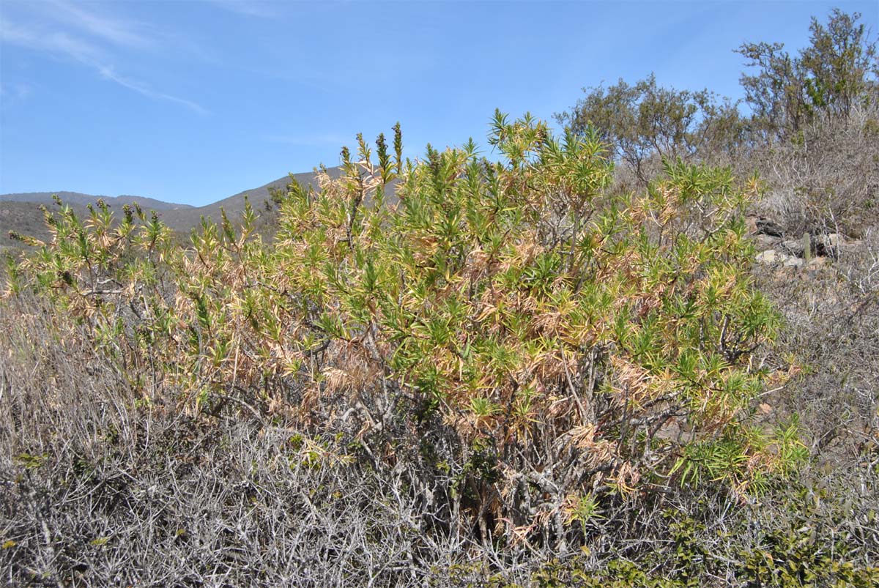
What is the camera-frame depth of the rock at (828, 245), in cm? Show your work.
Edges: (813, 242), (843, 242)
Real size across the view ≈ 34.6 cm
Apparent size = 843 − 813 = 30 px
Focal length ≈ 580 px
Depth = focal length × real size ÷ apparent size = 580 × 34.6 ÷ 30 = 668.9 cm
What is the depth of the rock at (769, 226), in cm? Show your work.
Edges: (755, 225), (783, 230)
Real size across the view ≈ 36.7 cm
Apparent size = √((783 − 755)² + (230 − 225)²) = 28 px
Depth = focal length × real size ÷ apparent size = 580 × 36.7 ÷ 28 = 760.2 cm
